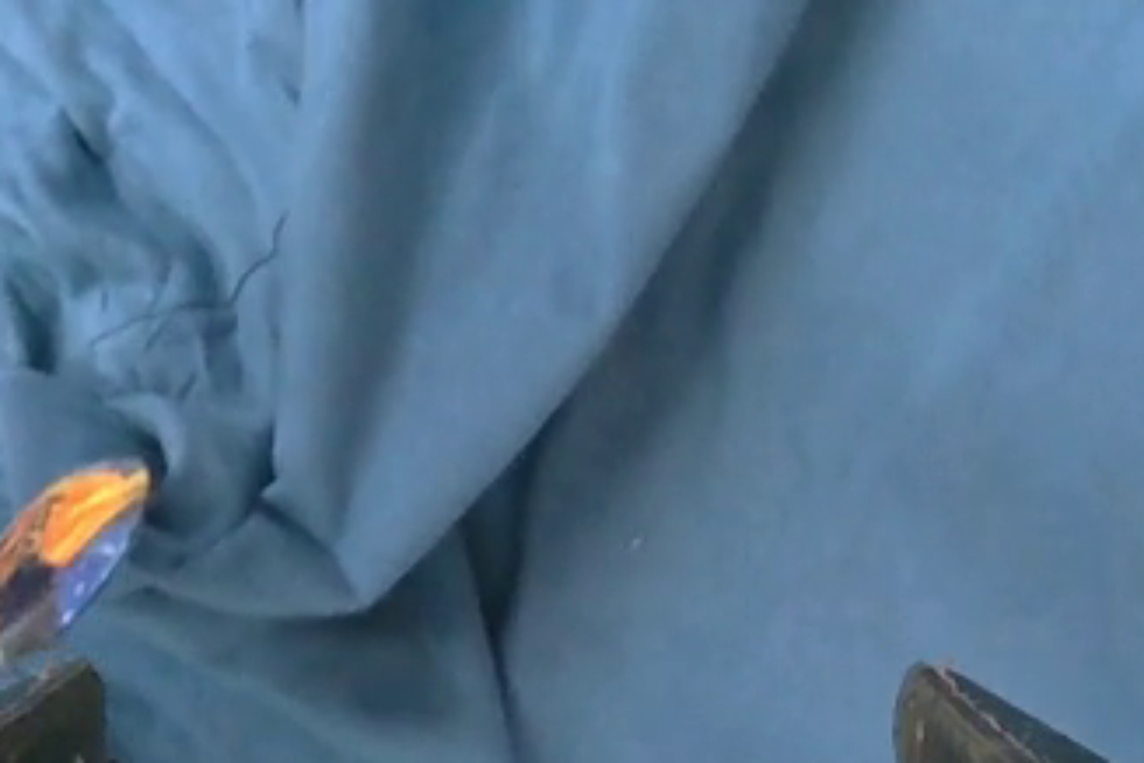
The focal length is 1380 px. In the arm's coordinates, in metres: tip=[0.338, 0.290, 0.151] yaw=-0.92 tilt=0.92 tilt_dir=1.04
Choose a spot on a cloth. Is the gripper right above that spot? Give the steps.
Cloth: pixel (725, 208)
Spot straight below the gripper: (832, 598)
Gap right in the image ≈ -0.022 m
Gap up in the image ≈ 0.076 m
Image right, in the arm's axes = (cos(yaw), sin(yaw)) = (cos(-0.92), sin(-0.92)) = (0.606, -0.796)
Image up, in the arm's axes = (-sin(yaw), cos(yaw)) = (0.796, 0.606)
Move = gap right × image right + gap up × image up = -0.022 × (0.606, -0.796) + 0.076 × (0.796, 0.606) = (0.047, 0.064) m
Target = tip + move = (0.338, 0.290) + (0.047, 0.064) = (0.385, 0.354) m
Length of the move = √(0.047² + 0.064²) = 0.079 m
Lined up (within 0.02 m)? 0.079 ≥ 0.02, so no
